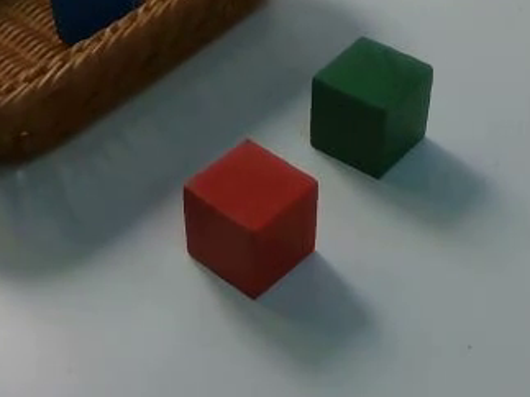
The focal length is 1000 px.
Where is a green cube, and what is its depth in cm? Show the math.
Location: (370, 112)
Edge pixels: (344, 161), (394, 49)
Size in the image = √((394 - 344)² + (161 - 49)²) = 123 px
Physical size ≈ 6.8 cm
Distance = focal length × physical size / size in the image = 1000 × 6.8 / 123 = 55.3 cm
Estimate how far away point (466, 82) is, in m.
0.628
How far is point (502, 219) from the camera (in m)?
0.548
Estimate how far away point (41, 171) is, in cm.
57.7
